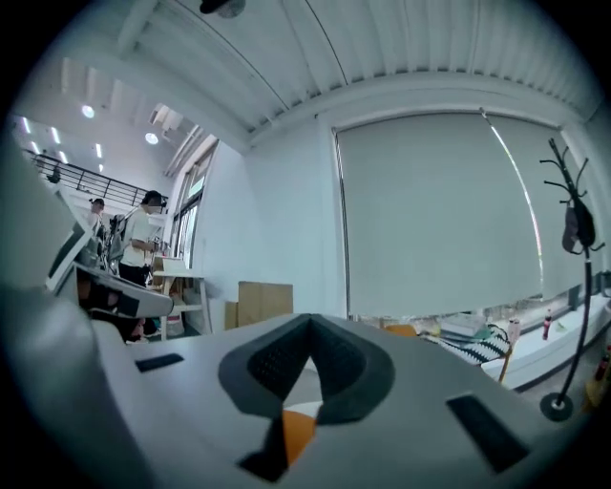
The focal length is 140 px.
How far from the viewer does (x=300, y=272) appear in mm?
1053

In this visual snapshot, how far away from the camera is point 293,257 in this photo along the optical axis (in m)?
1.10

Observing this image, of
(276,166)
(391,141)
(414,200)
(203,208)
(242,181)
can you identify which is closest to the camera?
(414,200)

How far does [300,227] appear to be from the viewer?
1113mm

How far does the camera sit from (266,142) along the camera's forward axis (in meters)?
1.52

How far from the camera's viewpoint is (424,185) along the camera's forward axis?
919mm

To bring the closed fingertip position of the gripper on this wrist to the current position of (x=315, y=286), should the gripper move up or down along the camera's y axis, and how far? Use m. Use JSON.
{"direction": "down", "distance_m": 0.228}

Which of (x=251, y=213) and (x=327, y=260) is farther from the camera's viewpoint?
(x=251, y=213)

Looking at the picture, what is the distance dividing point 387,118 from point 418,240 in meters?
1.27

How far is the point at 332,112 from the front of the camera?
3.865 feet

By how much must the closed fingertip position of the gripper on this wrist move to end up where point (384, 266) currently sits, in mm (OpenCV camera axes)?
(536, 102, 888)

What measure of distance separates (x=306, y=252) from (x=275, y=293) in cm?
42.1

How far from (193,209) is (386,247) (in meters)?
4.22

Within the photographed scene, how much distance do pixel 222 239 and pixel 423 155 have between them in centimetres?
223.9

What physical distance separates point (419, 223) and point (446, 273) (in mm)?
413

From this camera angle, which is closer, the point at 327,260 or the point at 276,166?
the point at 327,260

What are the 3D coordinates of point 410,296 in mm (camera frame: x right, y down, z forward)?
(699, 359, 879)

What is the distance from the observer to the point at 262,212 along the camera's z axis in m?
1.33

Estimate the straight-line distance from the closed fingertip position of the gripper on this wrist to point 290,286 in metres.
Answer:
1.01

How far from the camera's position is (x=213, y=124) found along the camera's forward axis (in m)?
1.14

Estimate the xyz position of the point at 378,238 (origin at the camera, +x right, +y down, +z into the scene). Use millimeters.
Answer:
(502, -57, 1040)

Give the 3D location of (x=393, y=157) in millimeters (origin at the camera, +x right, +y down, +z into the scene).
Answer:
(710, -774, 1047)

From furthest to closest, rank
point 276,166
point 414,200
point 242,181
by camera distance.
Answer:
1. point 242,181
2. point 276,166
3. point 414,200

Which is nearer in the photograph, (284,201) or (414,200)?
(414,200)

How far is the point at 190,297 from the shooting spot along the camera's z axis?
1.47 metres

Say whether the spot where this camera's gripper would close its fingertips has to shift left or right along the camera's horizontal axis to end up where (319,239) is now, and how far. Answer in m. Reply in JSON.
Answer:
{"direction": "right", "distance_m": 0.058}

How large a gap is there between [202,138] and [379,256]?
5.39 m
